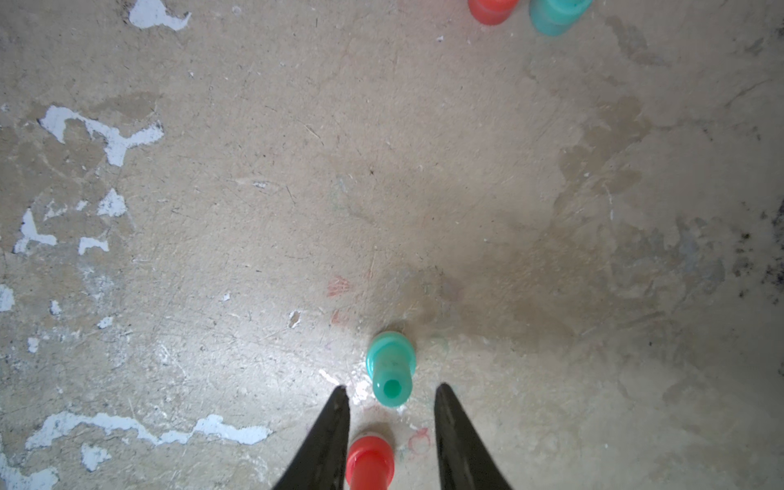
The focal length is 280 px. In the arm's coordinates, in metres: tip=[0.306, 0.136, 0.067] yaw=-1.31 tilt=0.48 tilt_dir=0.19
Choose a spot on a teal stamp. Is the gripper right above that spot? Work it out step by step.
Teal stamp: pixel (390, 368)
Where the gripper would land: (390, 369)
Offset right in the picture ≈ 0.000 m
Offset up in the picture ≈ 0.001 m
Picture right, in the arm's axes = (cos(yaw), sin(yaw)) = (cos(-1.31), sin(-1.31)) = (0.258, -0.966)
Picture up, in the arm's axes = (-sin(yaw), cos(yaw)) = (0.966, 0.258)
Move = offset right × picture right + offset up × picture up = 0.000 × (0.258, -0.966) + 0.001 × (0.966, 0.258) = (0.001, 0.000) m
Target = tip + move = (0.306, 0.136) + (0.001, 0.000) = (0.307, 0.136) m
Length of the move = √(0.001² + 0.000²) = 0.001 m
Lined up (within 0.02 m)? 0.001 < 0.02, so yes
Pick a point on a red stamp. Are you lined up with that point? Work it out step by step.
Red stamp: pixel (370, 462)
Where the gripper would land: (390, 369)
Offset right in the picture ≈ -0.009 m
Offset up in the picture ≈ -0.049 m
Picture right, in the arm's axes = (cos(yaw), sin(yaw)) = (cos(-1.31), sin(-1.31)) = (0.258, -0.966)
Picture up, in the arm's axes = (-sin(yaw), cos(yaw)) = (0.966, 0.258)
Move = offset right × picture right + offset up × picture up = -0.009 × (0.258, -0.966) + (-0.049) × (0.966, 0.258) = (-0.050, -0.004) m
Target = tip + move = (0.306, 0.136) + (-0.050, -0.004) = (0.256, 0.132) m
Length of the move = √((-0.050)² + (-0.004)²) = 0.050 m
Lined up (within 0.02 m)? 0.050 ≥ 0.02, so no
